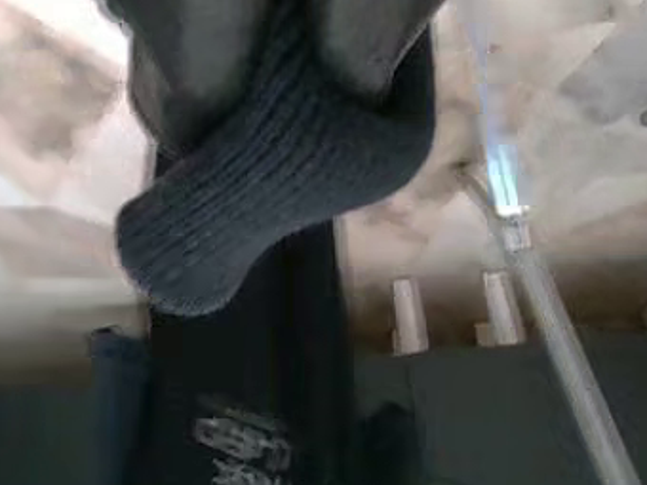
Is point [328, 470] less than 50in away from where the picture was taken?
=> Yes
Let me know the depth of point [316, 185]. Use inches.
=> 3.0in
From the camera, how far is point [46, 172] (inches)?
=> 48.2in
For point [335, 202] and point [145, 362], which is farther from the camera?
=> Point [145, 362]
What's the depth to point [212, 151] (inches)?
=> 2.9in
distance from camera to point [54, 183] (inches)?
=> 49.5in
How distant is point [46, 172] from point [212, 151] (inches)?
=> 48.9in
